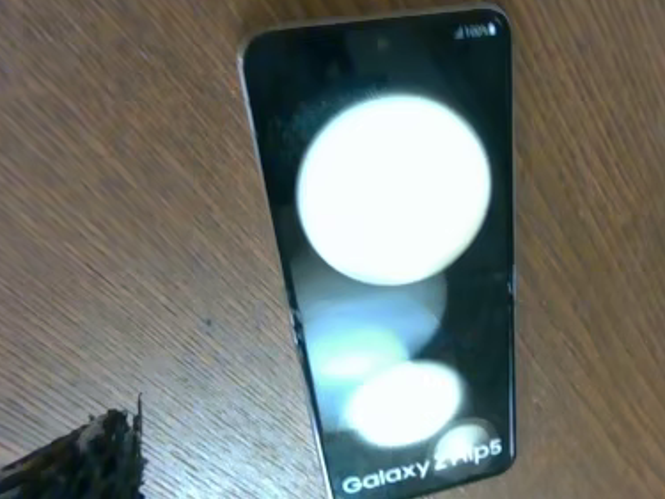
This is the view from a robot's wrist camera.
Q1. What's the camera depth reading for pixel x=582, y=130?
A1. 17.3 cm

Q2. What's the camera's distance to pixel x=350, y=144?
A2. 15.7 cm

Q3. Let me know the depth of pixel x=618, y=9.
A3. 16.0 cm

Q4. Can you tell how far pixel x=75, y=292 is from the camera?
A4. 17.2 cm

